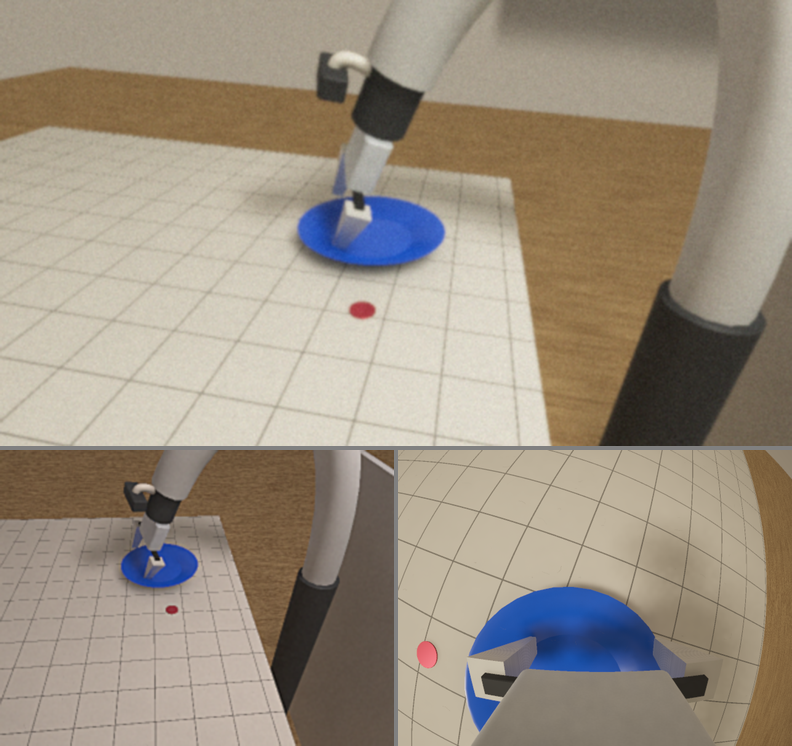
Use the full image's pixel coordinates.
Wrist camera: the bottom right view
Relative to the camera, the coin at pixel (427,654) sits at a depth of 13.7 cm.
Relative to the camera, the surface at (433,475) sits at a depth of 16.5 cm.
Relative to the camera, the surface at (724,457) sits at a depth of 29.4 cm.
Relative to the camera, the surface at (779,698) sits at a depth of 124.7 cm.
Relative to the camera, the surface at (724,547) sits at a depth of 23.3 cm.
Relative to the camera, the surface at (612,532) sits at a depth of 19.7 cm.
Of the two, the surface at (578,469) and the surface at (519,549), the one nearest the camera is the surface at (519,549).
